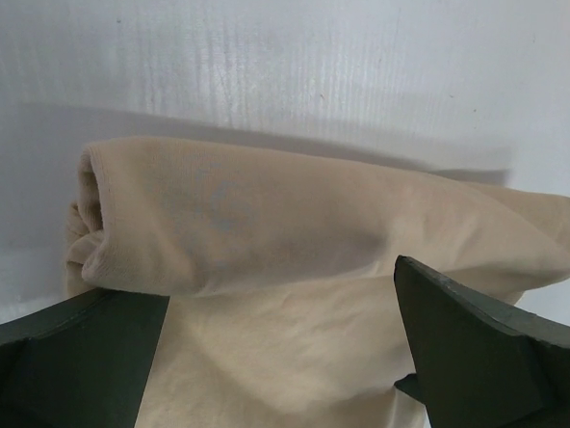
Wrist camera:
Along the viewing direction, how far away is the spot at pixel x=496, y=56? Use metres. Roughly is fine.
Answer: 0.19 metres
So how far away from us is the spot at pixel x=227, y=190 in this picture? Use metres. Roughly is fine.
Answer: 0.13 metres
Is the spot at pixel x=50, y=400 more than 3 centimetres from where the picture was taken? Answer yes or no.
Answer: yes
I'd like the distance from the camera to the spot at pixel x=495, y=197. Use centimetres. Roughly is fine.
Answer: 22 centimetres
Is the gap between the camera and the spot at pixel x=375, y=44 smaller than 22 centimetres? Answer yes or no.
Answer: yes
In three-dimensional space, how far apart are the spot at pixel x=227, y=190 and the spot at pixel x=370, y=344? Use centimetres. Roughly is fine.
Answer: 15 centimetres
